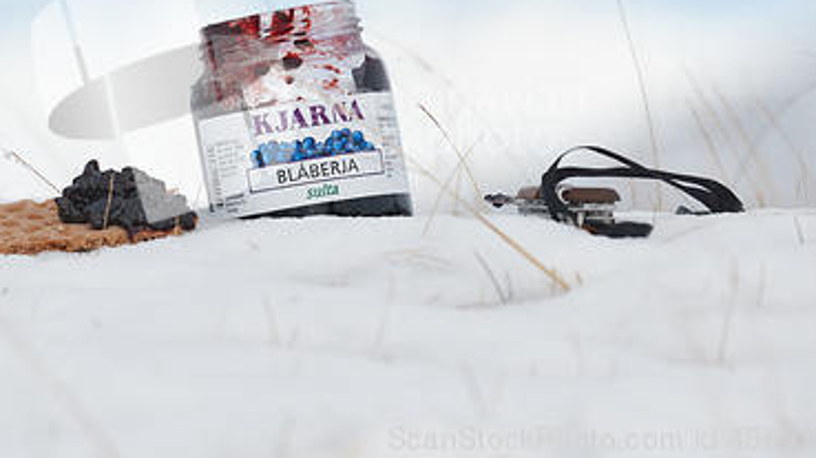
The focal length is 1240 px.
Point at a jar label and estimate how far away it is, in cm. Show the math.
Position in the image: (301, 153)
Edges: (206, 167), (399, 142)
Apparent size = √((399 - 206)² + (167 - 142)²) = 195 px
Physical size ≈ 8.1 cm
Distance = focal length · physical size / apparent size = 1240 · 8.1 / 195 = 51.5 cm
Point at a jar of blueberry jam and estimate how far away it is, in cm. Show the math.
Position in the image: (297, 118)
Edges: (226, 21), (372, 215)
Apparent size = √((372 - 226)² + (215 - 21)²) = 243 px
Physical size ≈ 10.2 cm
Distance = focal length · physical size / apparent size = 1240 · 10.2 / 243 = 52.0 cm
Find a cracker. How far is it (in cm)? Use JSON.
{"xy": [25, 229], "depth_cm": 50.9}
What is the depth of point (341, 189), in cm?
51.4
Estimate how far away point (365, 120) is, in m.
0.52
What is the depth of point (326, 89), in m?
0.53
